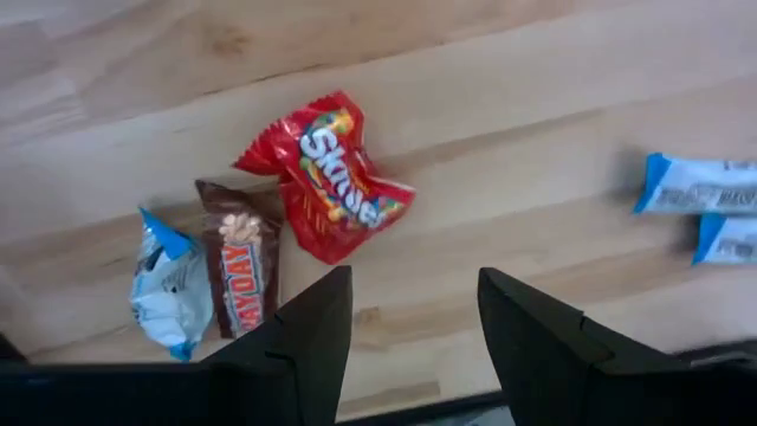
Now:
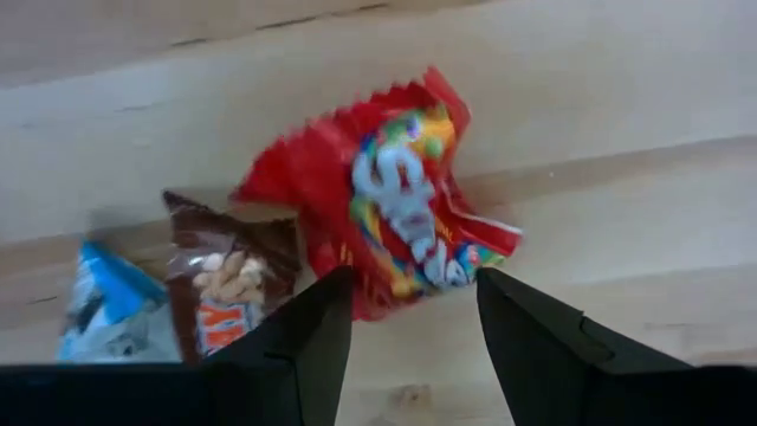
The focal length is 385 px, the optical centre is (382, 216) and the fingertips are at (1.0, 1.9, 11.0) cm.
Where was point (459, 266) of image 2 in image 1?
[371, 206]
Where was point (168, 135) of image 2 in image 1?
[198, 145]
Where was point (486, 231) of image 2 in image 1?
[391, 188]
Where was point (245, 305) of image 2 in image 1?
[250, 245]
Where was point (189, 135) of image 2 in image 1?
[210, 144]
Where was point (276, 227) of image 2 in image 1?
[266, 197]
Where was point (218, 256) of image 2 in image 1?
[232, 216]
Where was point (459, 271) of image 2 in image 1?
[371, 208]
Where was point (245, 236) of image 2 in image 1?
[248, 203]
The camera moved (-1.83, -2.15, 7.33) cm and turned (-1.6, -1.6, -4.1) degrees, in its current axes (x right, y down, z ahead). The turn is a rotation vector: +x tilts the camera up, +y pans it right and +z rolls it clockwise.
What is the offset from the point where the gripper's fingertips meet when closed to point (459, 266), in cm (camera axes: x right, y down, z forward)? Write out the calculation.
Same point in image 1: (371, 206)
Lens distortion: small
Without the rotation = (371, 206) rotated by (1.6, 1.6, 4.1) degrees = (383, 195)
Shift in x = 383 - 459 = -76 px
Pixels from centre = 383 - 382 = 1 px
Depth = (focal length * move right - pixels from centre * move ahead) / shift = (385 * (-1.83) - 1 * 7.33) / (-76) = (-704.55 - 7.33) / (-76) = -711.88 / (-76) = 9.4 cm
Right of the camera = (x - centre x) * depth / focal length = (459 - 382) * 9.4 / 385 = 1.9 cm
Down from the camera = (y - centre y) * depth / focal length = (266 - 216) * 9.4 / 385 = 1.2 cm
From the fingertips = (right, down, depth) - fingertips = (1.9, 1.2, 9.4) - (1.0, 1.9, 11.0) = (0.9, -0.7, -1.6) cm
Would closing now pinch that exact spot? maybe
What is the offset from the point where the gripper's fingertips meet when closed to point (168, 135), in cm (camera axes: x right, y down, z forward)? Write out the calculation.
Same point in image 1: (198, 145)
Lens distortion: small
Without the rotation = (198, 145) rotated by (1.6, 1.6, 4.1) degrees = (216, 122)
Shift in x = 216 - 168 = 48 px
Pixels from centre = 216 - 382 = -166 px
Depth = (focal length * move right - pixels from centre * move ahead) / shift = (385 * (-1.83) - (-166) * 7.33) / 48 = (-704.55 - (-1216.78)) / 48 = 512.23 / 48 = 10.7 cm
Right of the camera = (x - centre x) * depth / focal length = (168 - 382) * 10.7 / 385 = -5.9 cm
Down from the camera = (y - centre y) * depth / focal length = (135 - 216) * 10.7 / 385 = -2.3 cm
From the fingertips = (right, down, depth) - fingertips = (-5.9, -2.3, 10.7) - (1.0, 1.9, 11.0) = (-6.9, -4.2, -0.3) cm
Would closing now pinch that exact spot? no
